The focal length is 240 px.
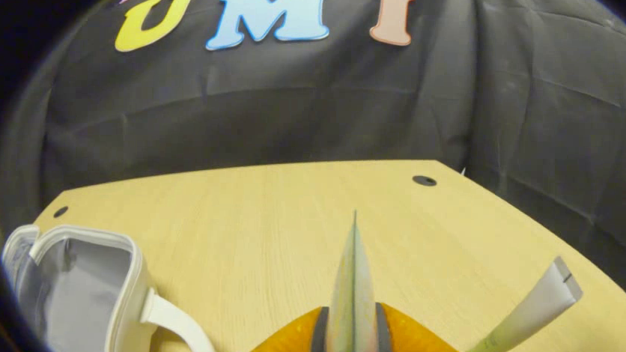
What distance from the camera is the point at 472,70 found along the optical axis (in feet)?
2.37

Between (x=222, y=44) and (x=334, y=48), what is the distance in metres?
0.38

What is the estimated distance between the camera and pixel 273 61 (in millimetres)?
696

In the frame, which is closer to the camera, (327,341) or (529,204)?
(327,341)

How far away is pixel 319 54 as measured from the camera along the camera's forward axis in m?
0.71

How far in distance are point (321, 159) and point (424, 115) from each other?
0.43m

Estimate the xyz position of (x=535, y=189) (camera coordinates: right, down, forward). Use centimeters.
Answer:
(72.0, 2.1, 53.2)

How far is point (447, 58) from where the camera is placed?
75.0 cm

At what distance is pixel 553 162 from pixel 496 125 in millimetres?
261

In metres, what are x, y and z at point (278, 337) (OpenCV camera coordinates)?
(-0.020, 0.084, 0.088)

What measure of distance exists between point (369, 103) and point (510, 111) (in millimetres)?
521

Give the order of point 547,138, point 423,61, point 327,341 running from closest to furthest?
point 327,341, point 547,138, point 423,61

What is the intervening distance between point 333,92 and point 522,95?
2.297 feet

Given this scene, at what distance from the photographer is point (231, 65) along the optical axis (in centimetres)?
68.0

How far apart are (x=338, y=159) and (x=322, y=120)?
0.552 feet

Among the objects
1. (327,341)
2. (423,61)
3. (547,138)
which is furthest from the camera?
(423,61)

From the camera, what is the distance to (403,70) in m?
0.77

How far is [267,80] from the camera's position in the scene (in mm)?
712

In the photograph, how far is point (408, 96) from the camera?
0.80 meters

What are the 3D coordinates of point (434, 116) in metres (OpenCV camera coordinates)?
(0.435, -0.265, 0.780)

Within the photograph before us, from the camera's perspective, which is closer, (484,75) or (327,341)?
(327,341)

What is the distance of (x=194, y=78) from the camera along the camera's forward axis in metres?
0.67
